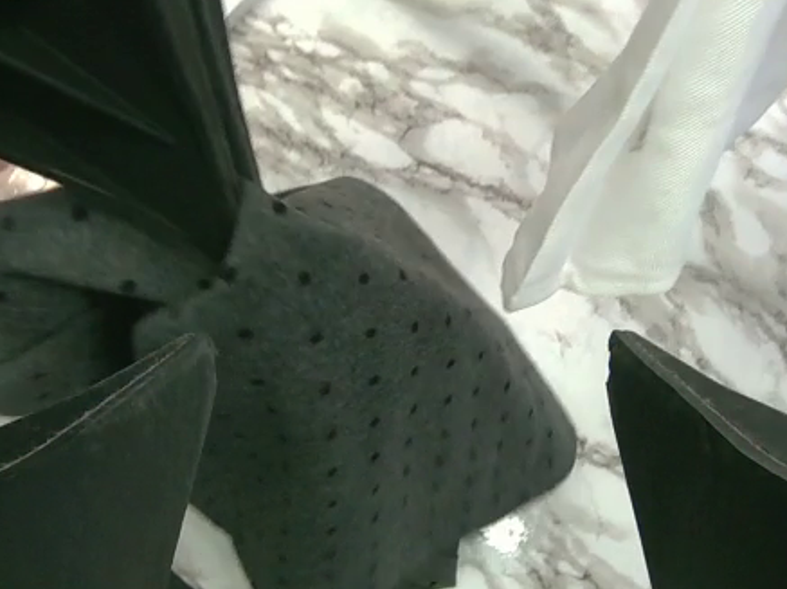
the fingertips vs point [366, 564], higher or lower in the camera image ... higher
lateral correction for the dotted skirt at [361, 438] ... left
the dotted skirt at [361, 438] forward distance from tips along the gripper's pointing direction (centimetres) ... 3.8
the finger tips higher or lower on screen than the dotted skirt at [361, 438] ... higher
